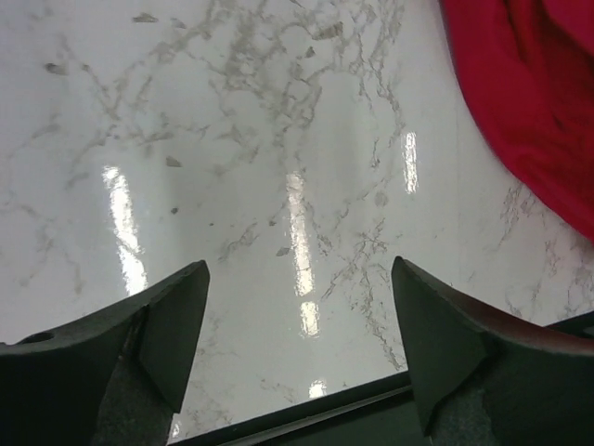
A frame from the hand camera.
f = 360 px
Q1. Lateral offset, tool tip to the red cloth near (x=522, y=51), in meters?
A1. 0.185 right

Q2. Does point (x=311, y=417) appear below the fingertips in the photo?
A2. yes

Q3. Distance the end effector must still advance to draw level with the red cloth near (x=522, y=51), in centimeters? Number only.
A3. 21.9

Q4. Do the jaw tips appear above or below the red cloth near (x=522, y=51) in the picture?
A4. below

